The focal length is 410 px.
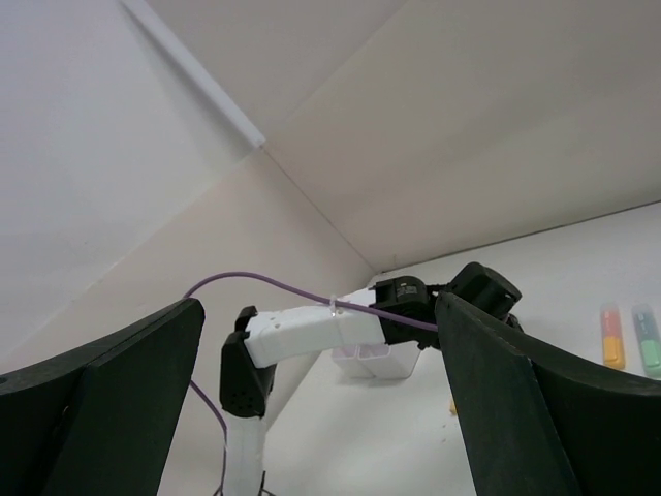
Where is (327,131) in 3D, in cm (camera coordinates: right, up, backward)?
(-1.2, 31.5, -107.9)

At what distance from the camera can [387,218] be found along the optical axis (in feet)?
3.888

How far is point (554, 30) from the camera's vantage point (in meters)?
0.659

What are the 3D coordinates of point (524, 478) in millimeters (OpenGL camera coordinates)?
(39, -46, -82)

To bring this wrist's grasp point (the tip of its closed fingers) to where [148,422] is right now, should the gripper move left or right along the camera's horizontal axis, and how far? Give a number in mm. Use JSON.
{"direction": "left", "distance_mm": 43}

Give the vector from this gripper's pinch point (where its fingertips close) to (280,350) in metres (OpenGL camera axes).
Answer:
(-0.062, -0.109, -0.377)

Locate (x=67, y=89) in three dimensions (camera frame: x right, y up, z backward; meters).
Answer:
(-0.646, 0.394, -0.983)

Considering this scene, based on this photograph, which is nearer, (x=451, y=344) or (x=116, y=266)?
(x=451, y=344)

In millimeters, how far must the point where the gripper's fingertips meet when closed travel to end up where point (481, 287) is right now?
381

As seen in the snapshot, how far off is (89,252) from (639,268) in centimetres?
108.3

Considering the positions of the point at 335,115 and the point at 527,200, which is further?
the point at 335,115

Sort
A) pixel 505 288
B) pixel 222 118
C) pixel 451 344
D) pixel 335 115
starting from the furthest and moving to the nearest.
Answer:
1. pixel 222 118
2. pixel 335 115
3. pixel 505 288
4. pixel 451 344

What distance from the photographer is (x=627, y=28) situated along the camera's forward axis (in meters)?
0.609

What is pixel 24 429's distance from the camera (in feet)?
0.211

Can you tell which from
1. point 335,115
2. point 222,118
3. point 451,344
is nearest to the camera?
point 451,344

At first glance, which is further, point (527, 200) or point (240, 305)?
point (240, 305)

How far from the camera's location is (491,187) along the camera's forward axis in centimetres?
92.6

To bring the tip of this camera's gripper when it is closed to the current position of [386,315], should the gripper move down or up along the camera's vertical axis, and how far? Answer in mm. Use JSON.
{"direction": "down", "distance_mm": 59}

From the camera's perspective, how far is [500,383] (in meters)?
0.093

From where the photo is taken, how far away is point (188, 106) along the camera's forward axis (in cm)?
116.0

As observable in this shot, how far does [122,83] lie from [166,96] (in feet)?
0.369

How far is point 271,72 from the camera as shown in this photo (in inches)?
41.81

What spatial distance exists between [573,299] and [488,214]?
0.344m

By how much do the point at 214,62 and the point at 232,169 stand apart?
11.97 inches

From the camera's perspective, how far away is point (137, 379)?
0.329 ft

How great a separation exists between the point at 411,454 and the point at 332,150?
2.530 feet

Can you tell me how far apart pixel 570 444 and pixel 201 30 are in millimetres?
1263
